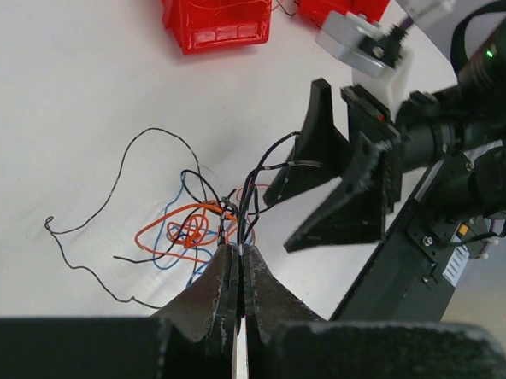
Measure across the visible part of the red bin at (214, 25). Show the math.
Physical size ≈ 12.9 cm
Edges: (166, 26), (268, 26)
Size in pixels = 268 - 166 = 102 px
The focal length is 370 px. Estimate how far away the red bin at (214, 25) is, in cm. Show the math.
Distance = focal length * physical size / size in pixels = 370 * 12.9 / 102 = 46.8 cm
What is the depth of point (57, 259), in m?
0.358
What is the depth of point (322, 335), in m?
0.031
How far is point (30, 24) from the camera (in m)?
0.403
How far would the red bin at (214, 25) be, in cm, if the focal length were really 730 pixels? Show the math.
Distance = focal length * physical size / size in pixels = 730 * 12.9 / 102 = 92.3 cm
